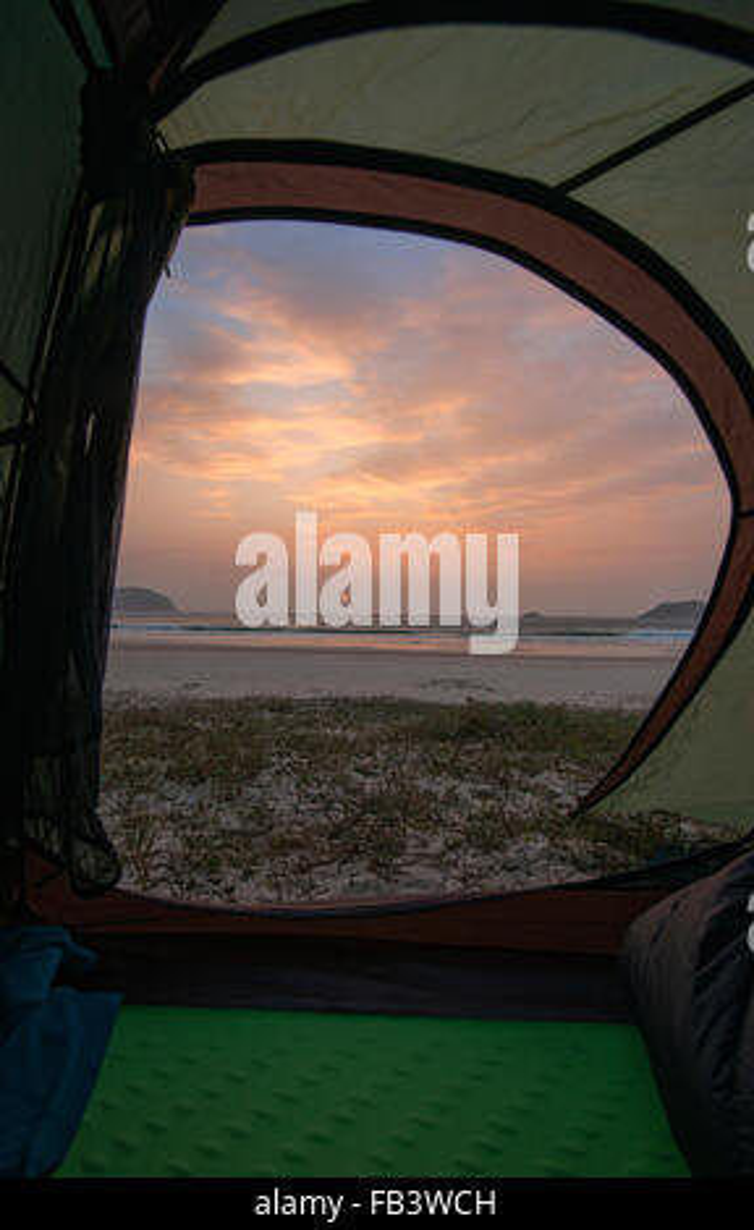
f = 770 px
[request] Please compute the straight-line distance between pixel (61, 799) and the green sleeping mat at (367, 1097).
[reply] Best guess: 41.5 centimeters.
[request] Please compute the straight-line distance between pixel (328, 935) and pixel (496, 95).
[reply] Best guess: 94.0 centimeters.
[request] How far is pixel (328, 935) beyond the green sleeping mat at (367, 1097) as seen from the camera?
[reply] Roughly 11.5 centimeters.
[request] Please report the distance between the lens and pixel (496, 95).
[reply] Estimated at 84.7 centimeters.
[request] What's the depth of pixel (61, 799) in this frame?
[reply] The depth is 78.3 centimeters.
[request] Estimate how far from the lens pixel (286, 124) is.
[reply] I'd estimate 85.8 centimeters.
